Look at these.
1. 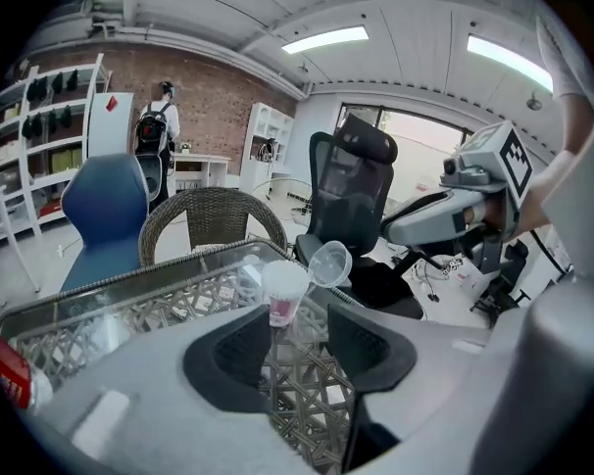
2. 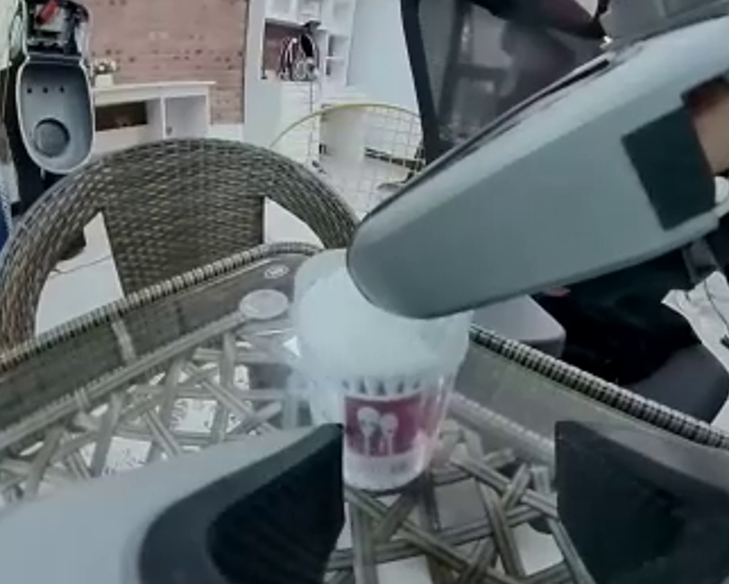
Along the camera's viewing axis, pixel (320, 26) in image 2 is 8.4 ft out.
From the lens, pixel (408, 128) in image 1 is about 6.7 ft away.
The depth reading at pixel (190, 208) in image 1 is 1.8 ft.
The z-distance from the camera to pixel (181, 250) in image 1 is 3.9 ft.
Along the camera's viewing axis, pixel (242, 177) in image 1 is 9.8 ft out.
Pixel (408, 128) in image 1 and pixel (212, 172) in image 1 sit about 12.9 ft from each other.
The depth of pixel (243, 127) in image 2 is 9.9 ft.
